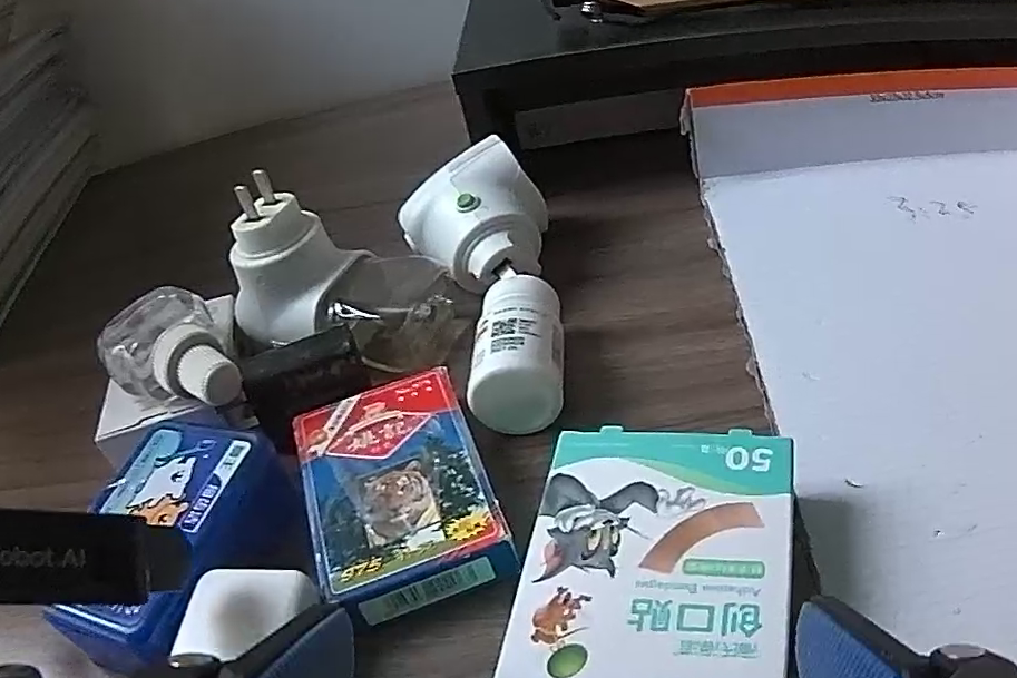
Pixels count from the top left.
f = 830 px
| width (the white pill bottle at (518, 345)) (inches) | 1.3 |
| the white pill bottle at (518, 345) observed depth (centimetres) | 28.0 |
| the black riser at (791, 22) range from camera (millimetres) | 352 |
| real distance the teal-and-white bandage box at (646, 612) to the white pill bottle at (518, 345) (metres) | 0.113 |
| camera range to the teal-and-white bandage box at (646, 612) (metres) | 0.200 |
